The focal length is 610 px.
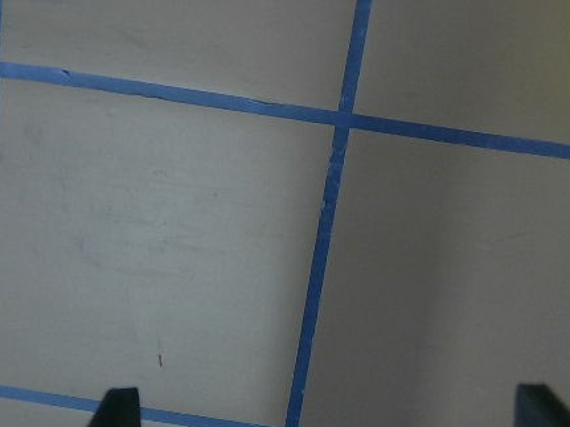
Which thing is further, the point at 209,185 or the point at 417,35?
the point at 209,185

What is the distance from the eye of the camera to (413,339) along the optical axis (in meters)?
0.445

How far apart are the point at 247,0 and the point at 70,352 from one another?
0.283 metres

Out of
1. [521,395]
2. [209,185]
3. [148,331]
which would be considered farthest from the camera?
[148,331]

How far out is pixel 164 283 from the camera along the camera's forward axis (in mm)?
440

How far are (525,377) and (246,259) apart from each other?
0.218 metres

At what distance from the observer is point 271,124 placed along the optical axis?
0.410 m

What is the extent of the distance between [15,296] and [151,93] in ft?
0.593

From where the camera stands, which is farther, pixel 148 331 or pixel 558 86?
pixel 148 331

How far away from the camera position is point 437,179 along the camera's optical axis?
41.6 cm

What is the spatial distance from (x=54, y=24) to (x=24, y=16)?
2.1 cm

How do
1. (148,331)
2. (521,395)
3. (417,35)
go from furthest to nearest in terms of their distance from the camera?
(148,331) > (417,35) > (521,395)

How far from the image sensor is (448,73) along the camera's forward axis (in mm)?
399

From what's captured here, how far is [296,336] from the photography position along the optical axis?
0.447 metres

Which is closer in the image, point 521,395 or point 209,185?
point 521,395

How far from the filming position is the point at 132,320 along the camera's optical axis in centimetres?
44.8

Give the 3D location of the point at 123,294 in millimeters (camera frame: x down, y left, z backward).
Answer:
(58, 116, -443)

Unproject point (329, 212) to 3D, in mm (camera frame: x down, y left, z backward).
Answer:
(-1, -31, -424)

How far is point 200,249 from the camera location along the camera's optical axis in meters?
0.433

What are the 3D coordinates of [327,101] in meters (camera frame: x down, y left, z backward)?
(-0.075, -0.028, -0.406)

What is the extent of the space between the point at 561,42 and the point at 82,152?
0.327m

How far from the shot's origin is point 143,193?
425 millimetres

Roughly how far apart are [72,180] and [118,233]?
4.9cm
